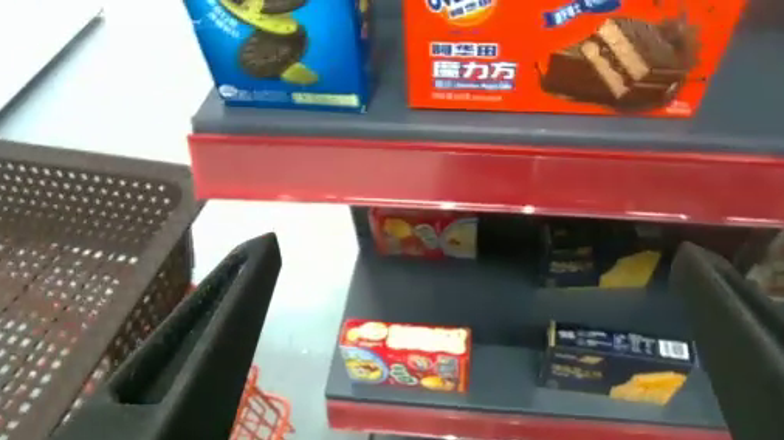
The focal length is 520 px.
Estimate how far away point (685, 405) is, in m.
0.660
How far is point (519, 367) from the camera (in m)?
0.693
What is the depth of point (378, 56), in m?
0.346
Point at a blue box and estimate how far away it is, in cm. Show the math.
Location: (285, 47)
Edges: (205, 55), (369, 55)
Apparent size = 369 - 205 = 164 px
Actual size ≈ 9.5 cm
Depth = focal length · actual size / apparent size = 520 · 9.5 / 164 = 30.1 cm
